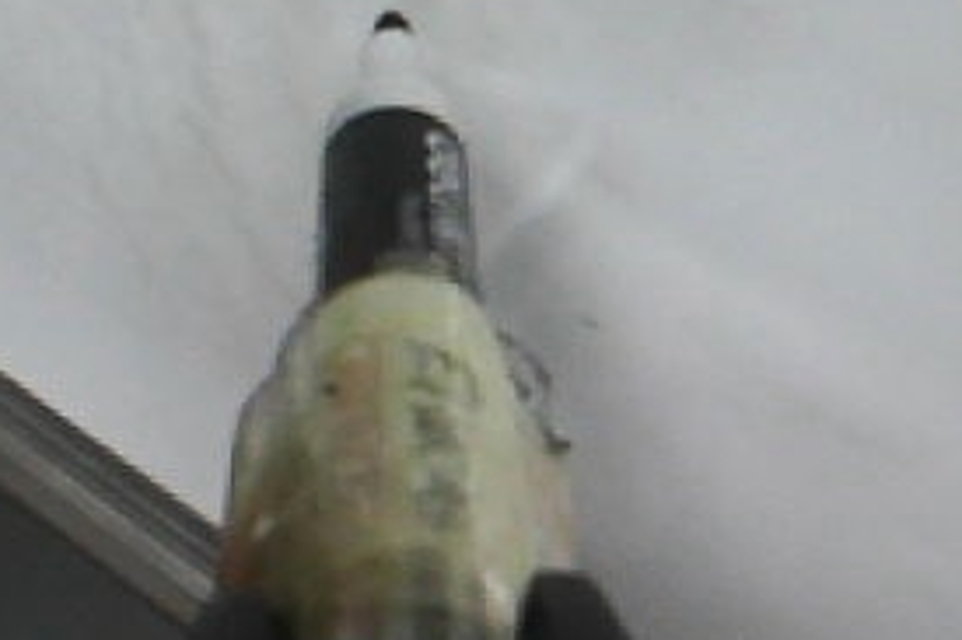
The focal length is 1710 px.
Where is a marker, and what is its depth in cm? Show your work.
Pixel: (393, 498)
Edges: (222, 570), (533, 570)
Size in pixels = 533 − 222 = 311 px
True size ≈ 2.3 cm
Distance = focal length × true size ÷ size in pixels = 1710 × 2.3 ÷ 311 = 12.6 cm
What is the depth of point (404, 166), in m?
0.159
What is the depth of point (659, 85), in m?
0.218
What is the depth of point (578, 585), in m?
0.117
